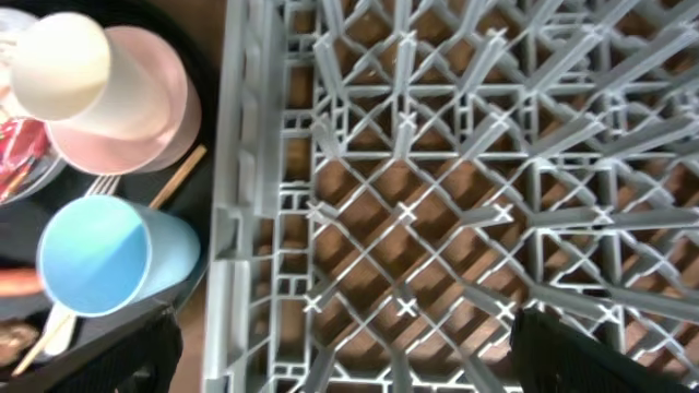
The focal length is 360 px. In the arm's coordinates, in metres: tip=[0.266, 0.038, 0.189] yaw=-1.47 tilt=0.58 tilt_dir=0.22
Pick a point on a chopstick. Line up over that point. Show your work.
Chopstick: pixel (194, 157)
Spot straight below the gripper: (366, 273)
Error right in the image ≈ -0.146 m
Error up in the image ≈ 0.096 m
Image right, in the arm's axes = (cos(yaw), sin(yaw)) = (cos(-1.47), sin(-1.47)) = (0.101, -0.995)
Image up, in the arm's axes = (-sin(yaw), cos(yaw)) = (0.995, 0.101)
Move = error right × image right + error up × image up = -0.146 × (0.101, -0.995) + 0.096 × (0.995, 0.101) = (0.081, 0.155) m
Target = tip + move = (0.266, 0.038) + (0.081, 0.155) = (0.347, 0.193) m
Distance to move = √(0.081² + 0.155²) = 0.175 m
Lined up before the move (within 0.02 m)? 0.175 ≥ 0.02, so no
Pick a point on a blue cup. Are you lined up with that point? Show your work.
Blue cup: pixel (120, 250)
Spot straight below the gripper: (366, 273)
Error right in the image ≈ -0.195 m
Error up in the image ≈ 0.017 m
Image right, in the arm's axes = (cos(yaw), sin(yaw)) = (cos(-1.47), sin(-1.47)) = (0.101, -0.995)
Image up, in the arm's axes = (-sin(yaw), cos(yaw)) = (0.995, 0.101)
Move = error right × image right + error up × image up = -0.195 × (0.101, -0.995) + 0.017 × (0.995, 0.101) = (-0.003, 0.196) m
Target = tip + move = (0.266, 0.038) + (-0.003, 0.196) = (0.263, 0.234) m
Distance to move = √((-0.003)² + 0.196²) = 0.196 m
Lined up (within 0.02 m)? 0.196 ≥ 0.02, so no
